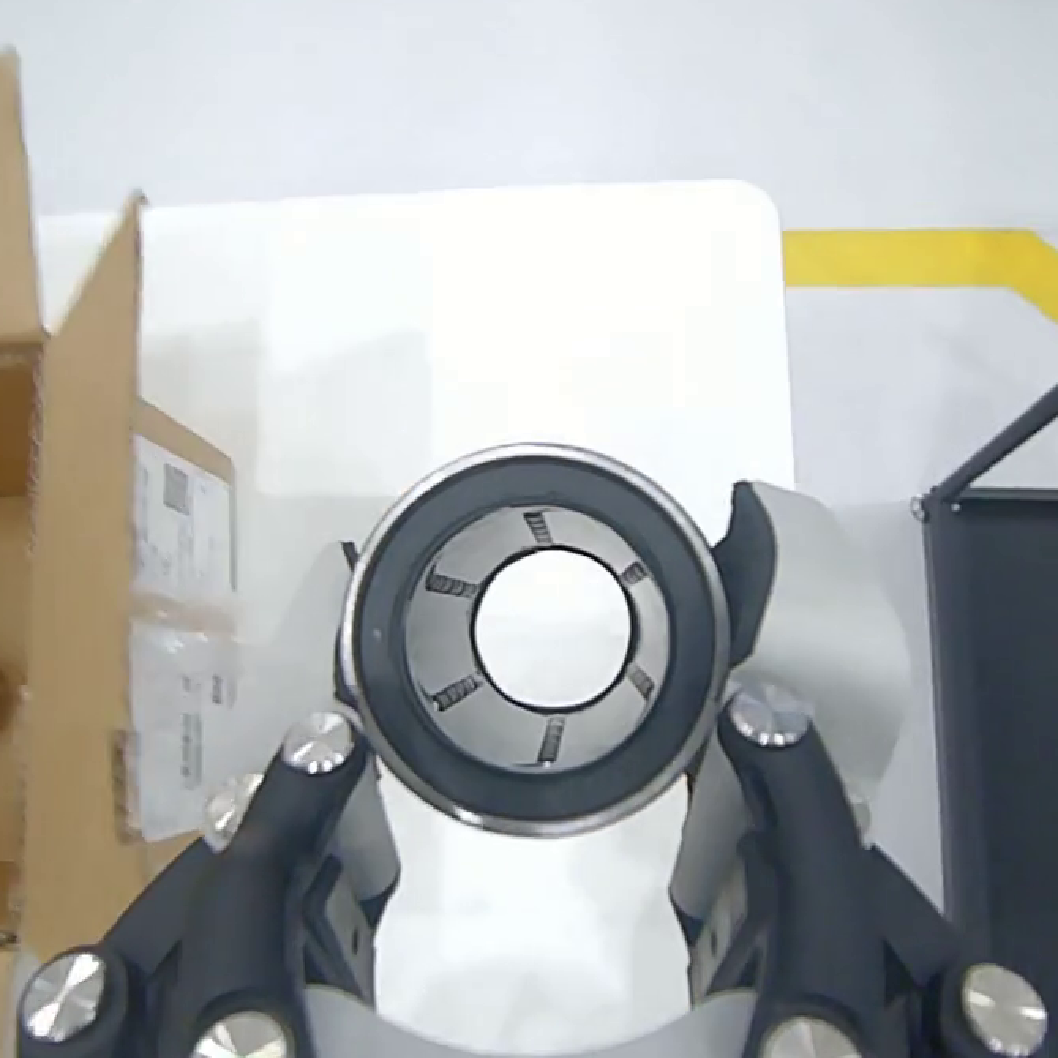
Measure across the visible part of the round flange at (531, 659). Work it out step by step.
Physical span ≈ 5.4 cm
Endpoints: (497, 830), (573, 449)
Span in pixels = √((573 - 497)² + (830 - 449)²) = 389 px
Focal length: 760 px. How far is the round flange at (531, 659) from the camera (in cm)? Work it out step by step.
Distance from the camera = focal length · physical span / span in pixels = 760 · 5.4 / 389 = 10.6 cm
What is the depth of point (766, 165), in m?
1.121
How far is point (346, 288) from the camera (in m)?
0.465
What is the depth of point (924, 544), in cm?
98.5
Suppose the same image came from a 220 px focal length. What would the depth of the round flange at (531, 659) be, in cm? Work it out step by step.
Distance from the camera = focal length · physical span / span in pixels = 220 · 5.4 / 389 = 3.1 cm
